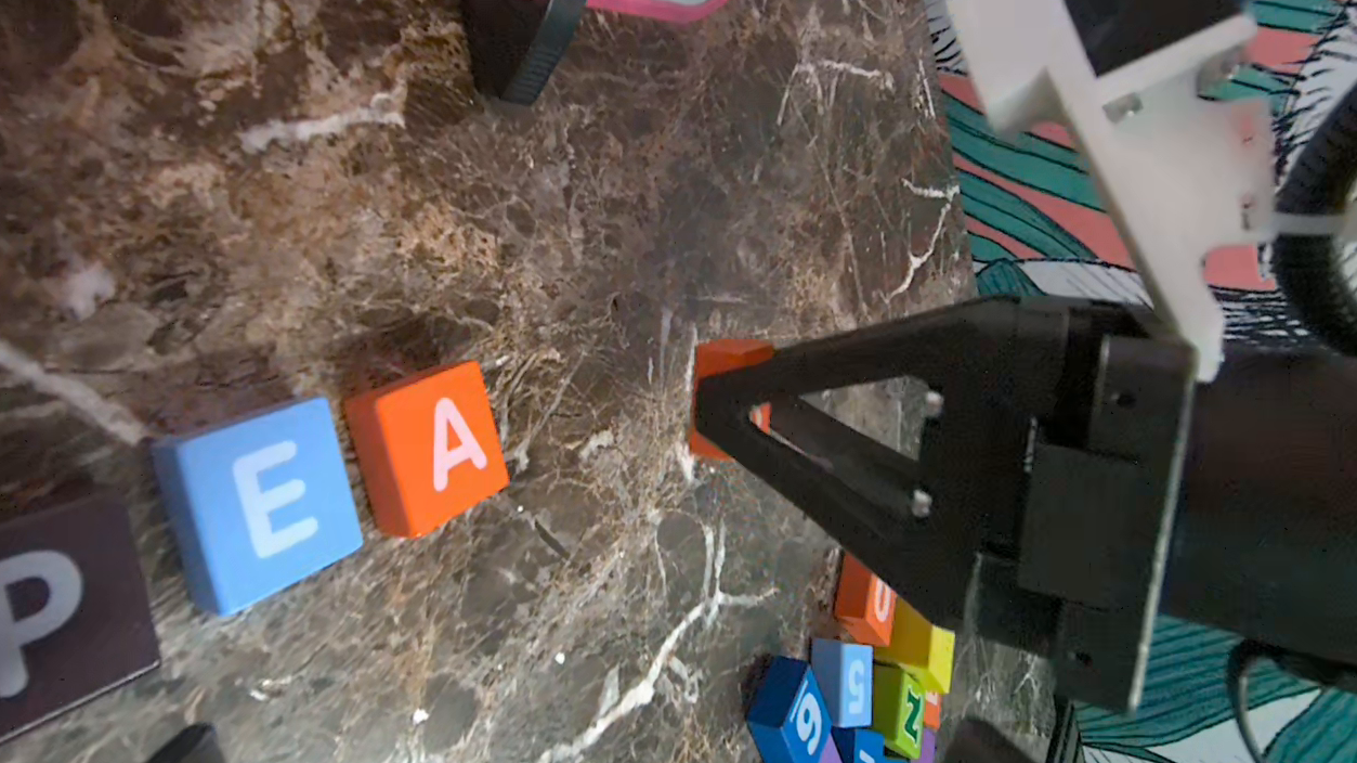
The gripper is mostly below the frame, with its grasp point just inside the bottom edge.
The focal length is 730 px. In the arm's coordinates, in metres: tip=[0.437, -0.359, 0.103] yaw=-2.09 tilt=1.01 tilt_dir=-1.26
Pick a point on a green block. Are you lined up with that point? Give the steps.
Green block: at (898, 693)
Going straight down, the gripper lands at: (295, 671)
Error right in the picture ≈ 0.270 m
Error up in the picture ≈ -0.046 m
Picture right, in the arm's axes = (cos(yaw), sin(yaw)) = (cos(-2.09), sin(-2.09)) = (-0.496, -0.868)
Picture up, in the arm's axes = (-sin(yaw), cos(yaw)) = (0.868, -0.496)
Move = error right × picture right + error up × picture up = 0.270 × (-0.496, -0.868) + (-0.046) × (0.868, -0.496) = (-0.174, -0.212) m
New position = tip + move = (0.437, -0.359) + (-0.174, -0.212) = (0.263, -0.571) m
Length of the move = √((-0.174)² + (-0.212)²) = 0.274 m
Lined up (within 0.02 m)? 0.274 ≥ 0.02, so no
